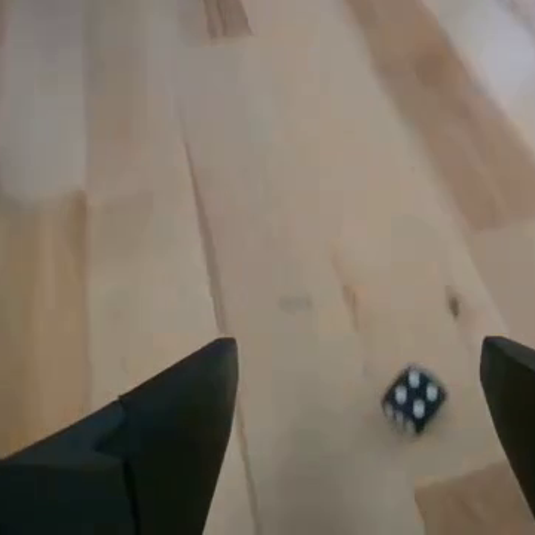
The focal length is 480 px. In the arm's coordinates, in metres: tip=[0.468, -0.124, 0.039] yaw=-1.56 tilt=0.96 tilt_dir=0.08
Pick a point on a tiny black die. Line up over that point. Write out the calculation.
Tiny black die: pixel (413, 397)
Where the gripper would land: (371, 416)
Error right in the picture: about 0.013 m
Error up in the picture: about 0.003 m
Picture right, in the arm's axes = (cos(yaw), sin(yaw)) = (cos(-1.56), sin(-1.56)) = (0.011, -1.000)
Picture up, in the arm's axes = (-sin(yaw), cos(yaw)) = (1.000, 0.011)
Move = error right * picture right + error up * picture up = 0.013 * (0.011, -1.000) + 0.003 * (1.000, 0.011) = (0.003, -0.013) m
New position = tip + move = (0.468, -0.124) + (0.003, -0.013) = (0.471, -0.137) m
Length of the move = sqrt(0.003^2 + (-0.013)^2) = 0.013 m
Already lined up (within 0.02 m)? 0.013 < 0.02, so yes
